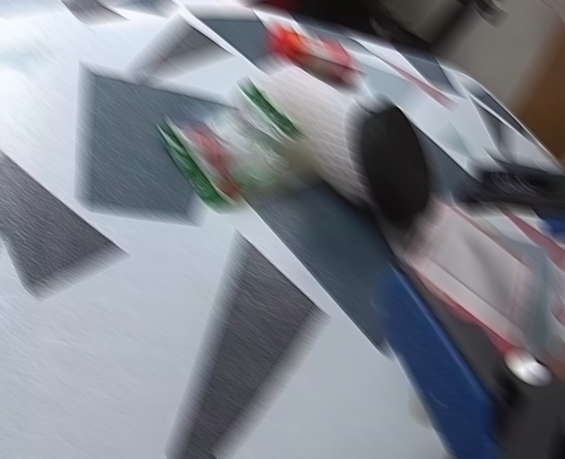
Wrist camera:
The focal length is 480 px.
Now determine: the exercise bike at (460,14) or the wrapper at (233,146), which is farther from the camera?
exercise bike
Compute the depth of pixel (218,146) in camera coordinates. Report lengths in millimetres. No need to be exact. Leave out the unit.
305
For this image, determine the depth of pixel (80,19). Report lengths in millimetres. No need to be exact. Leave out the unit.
378
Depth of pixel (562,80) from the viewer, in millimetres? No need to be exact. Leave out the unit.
772
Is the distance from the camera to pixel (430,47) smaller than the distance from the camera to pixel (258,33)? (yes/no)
No.
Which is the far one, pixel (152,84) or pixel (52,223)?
pixel (152,84)
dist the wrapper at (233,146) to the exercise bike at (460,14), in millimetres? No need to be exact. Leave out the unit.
1058
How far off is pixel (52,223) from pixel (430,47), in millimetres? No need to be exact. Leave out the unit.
1196
